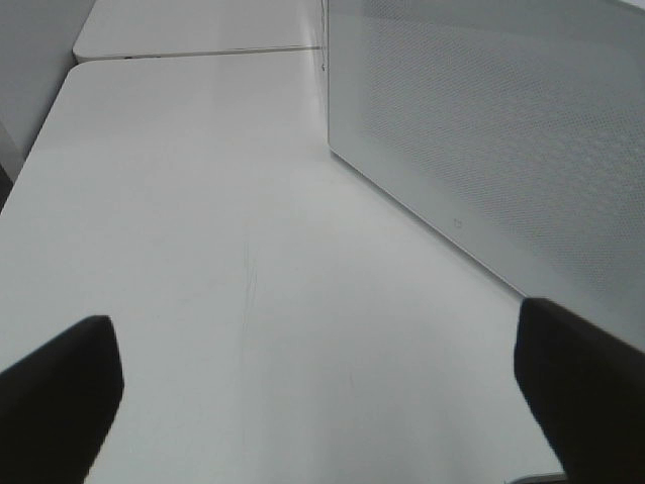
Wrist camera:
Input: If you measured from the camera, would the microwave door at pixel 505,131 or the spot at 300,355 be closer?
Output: The microwave door at pixel 505,131 is closer.
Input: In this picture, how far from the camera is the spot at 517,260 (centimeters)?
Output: It's roughly 40.4 centimeters from the lens.
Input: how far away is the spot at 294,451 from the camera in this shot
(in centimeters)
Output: 36.1 centimeters or so.
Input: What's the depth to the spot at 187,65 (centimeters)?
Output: Looks like 68.3 centimeters.
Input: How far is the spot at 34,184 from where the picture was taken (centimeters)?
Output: Approximately 54.3 centimeters.
